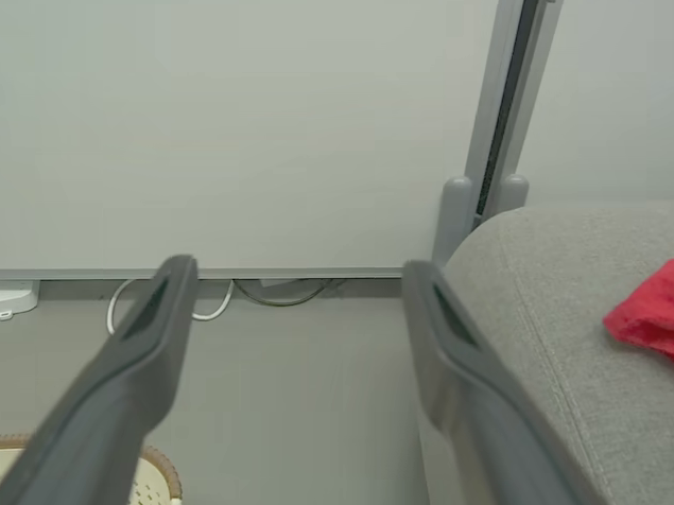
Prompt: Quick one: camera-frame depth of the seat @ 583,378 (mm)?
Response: 309 mm

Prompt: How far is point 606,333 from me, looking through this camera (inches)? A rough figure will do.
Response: 13 in

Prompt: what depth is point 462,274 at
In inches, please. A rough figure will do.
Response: 18 in

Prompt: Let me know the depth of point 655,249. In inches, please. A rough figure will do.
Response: 15 in

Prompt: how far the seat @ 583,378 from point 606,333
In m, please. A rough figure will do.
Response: 0.04 m

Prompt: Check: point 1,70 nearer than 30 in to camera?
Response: yes

